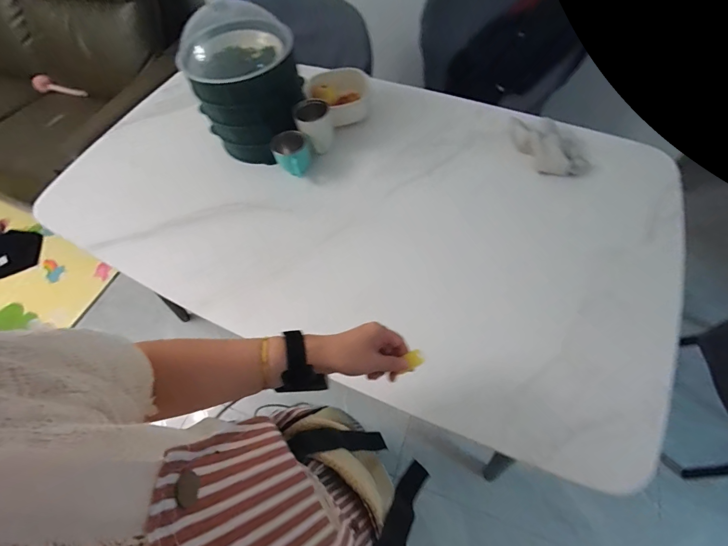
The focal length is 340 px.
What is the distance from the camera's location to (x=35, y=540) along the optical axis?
0.122m

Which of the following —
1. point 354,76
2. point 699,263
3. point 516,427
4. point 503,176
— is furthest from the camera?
point 699,263

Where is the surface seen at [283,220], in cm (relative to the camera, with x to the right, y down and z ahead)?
(-18.2, -11.8, 76.4)

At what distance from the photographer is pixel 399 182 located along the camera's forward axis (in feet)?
2.465

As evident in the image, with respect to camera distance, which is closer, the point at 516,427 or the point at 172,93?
the point at 516,427

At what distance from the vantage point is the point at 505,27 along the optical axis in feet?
3.146

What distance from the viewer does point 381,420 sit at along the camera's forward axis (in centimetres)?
115.9

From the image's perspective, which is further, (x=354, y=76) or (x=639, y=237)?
(x=354, y=76)

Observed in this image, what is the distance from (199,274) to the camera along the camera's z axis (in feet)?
2.470

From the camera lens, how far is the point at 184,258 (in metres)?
0.759

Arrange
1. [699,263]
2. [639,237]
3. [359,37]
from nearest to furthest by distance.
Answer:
[639,237]
[359,37]
[699,263]

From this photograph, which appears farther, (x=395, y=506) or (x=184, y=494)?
(x=395, y=506)

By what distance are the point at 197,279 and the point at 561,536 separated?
1.238 m

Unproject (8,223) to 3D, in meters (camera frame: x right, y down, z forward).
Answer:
(-1.752, -0.243, 1.665)

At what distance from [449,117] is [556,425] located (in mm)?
674

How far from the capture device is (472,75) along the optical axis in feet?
3.546

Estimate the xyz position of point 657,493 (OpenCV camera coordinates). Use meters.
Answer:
(0.916, 0.688, 1.055)

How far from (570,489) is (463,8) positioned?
151.1cm

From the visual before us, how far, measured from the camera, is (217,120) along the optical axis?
0.743m

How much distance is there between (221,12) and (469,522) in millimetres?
1459

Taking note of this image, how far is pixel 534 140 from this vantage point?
73.5 centimetres

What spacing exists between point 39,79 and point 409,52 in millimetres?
1662

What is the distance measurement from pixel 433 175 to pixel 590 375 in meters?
0.487
